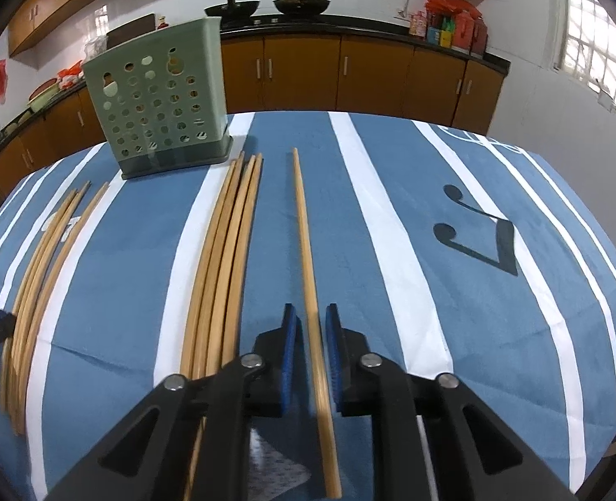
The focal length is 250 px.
Q1. Compute the depth of pixel (328, 220) in camera coordinates.
A1. In this image, the depth of pixel (328, 220) is roughly 183 millimetres.

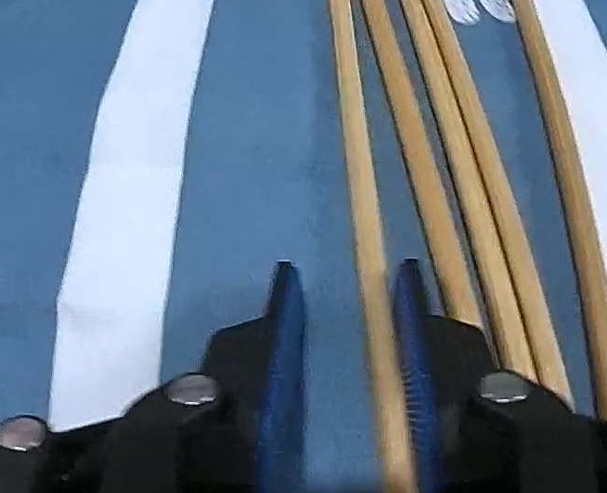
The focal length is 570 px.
Q2. Compute the depth of pixel (37, 289) in camera coordinates.
A2. In this image, the depth of pixel (37, 289) is roughly 140 millimetres.

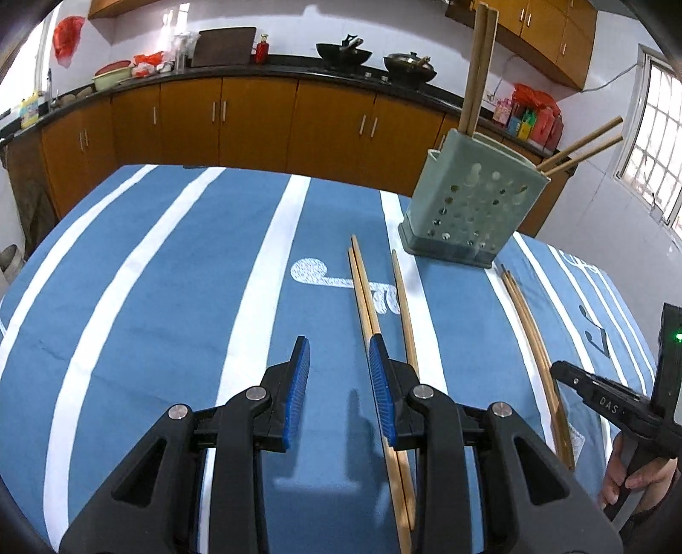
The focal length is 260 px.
Q3. Compute the depth of pixel (378, 107) in camera coordinates.
A3. In this image, the depth of pixel (378, 107) is roughly 1108 millimetres.

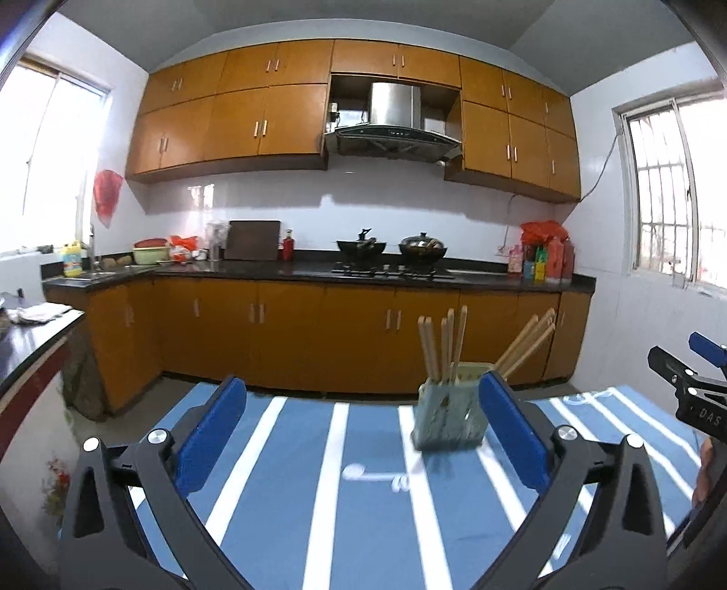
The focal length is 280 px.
Q4. Compute the depth of pixel (158, 120) in camera coordinates.
A4. In this image, the depth of pixel (158, 120) is roughly 1415 millimetres.

